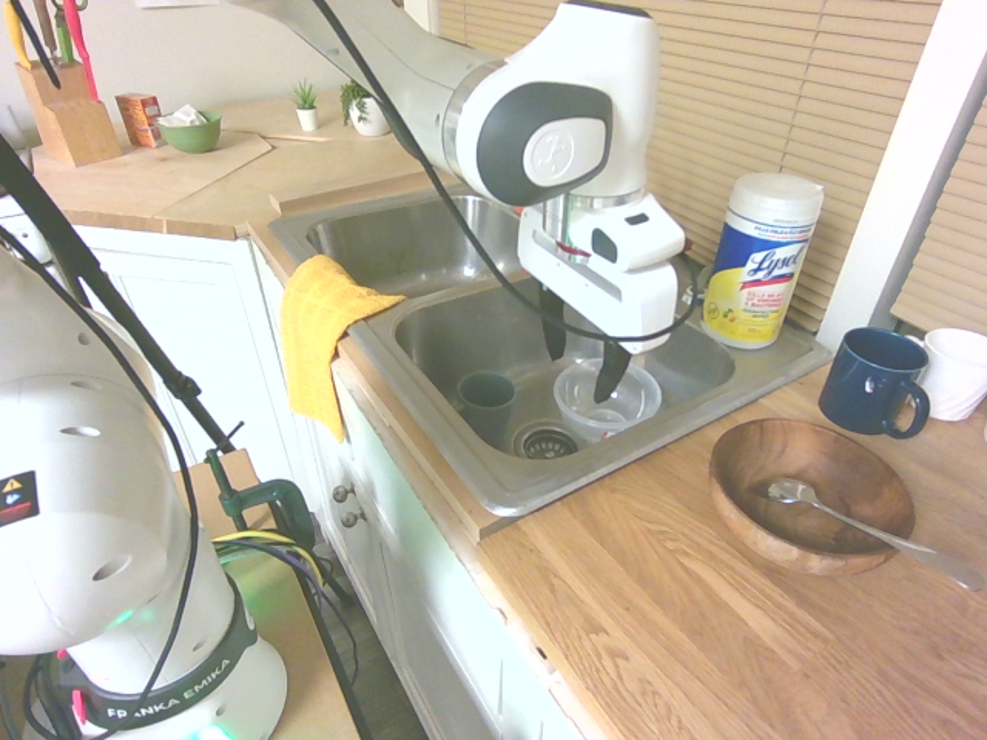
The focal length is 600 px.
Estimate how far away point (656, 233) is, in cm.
48.0
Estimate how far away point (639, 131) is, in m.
0.46
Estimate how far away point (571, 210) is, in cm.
49.7
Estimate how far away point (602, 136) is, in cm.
42.8
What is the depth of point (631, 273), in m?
0.48
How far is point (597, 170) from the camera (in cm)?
44.0
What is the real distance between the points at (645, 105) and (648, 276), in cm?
12.8
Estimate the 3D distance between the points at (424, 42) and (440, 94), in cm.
5.3
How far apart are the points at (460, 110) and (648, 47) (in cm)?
14.3
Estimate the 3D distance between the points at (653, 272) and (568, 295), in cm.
11.2
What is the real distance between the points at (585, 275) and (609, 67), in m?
0.18
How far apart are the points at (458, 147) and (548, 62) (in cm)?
8.1
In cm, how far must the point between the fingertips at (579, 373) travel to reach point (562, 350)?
4.0
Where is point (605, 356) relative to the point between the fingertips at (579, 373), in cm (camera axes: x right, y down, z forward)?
1.4, -1.7, -7.5
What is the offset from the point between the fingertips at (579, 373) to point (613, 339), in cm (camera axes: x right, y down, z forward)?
1.8, -3.2, -9.5
